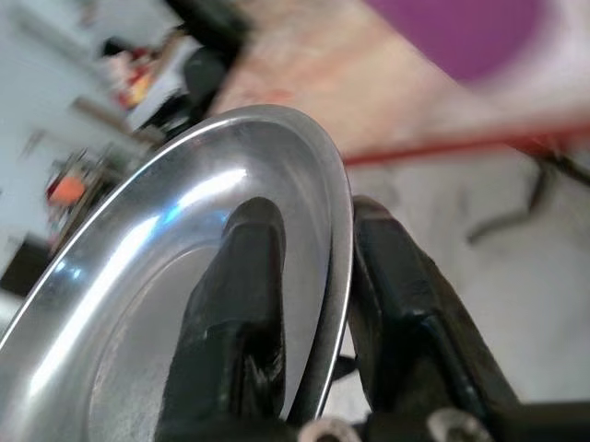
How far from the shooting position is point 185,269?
189mm

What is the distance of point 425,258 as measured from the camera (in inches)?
2.85

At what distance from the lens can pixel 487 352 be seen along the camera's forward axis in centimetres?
7.5

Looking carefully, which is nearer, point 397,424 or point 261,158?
point 397,424

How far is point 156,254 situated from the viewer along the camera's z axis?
0.658ft

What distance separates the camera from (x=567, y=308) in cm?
79.7

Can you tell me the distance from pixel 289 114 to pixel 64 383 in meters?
0.169

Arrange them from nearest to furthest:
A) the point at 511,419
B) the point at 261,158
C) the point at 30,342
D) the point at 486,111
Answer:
the point at 511,419, the point at 261,158, the point at 30,342, the point at 486,111

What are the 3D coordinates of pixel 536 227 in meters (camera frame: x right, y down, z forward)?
(0.586, 0.026, 0.892)

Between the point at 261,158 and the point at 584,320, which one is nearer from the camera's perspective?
the point at 261,158

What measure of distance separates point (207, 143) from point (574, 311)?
0.917 m

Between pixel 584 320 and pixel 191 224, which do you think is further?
pixel 584 320

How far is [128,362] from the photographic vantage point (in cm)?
17.4

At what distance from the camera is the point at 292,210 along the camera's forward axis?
13.6 centimetres

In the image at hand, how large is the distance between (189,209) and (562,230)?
940 mm

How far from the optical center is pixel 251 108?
15.7 centimetres

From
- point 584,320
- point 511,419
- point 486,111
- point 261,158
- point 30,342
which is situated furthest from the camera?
point 584,320

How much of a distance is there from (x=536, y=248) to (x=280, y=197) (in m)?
0.927

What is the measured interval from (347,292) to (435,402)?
29 mm

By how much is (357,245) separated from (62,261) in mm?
191

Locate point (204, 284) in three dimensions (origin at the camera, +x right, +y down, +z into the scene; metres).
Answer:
(-0.017, 0.013, 0.070)

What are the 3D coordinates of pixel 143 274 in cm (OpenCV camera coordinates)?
(-8.2, 3.1, 20.0)

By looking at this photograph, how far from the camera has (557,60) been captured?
0.690 ft
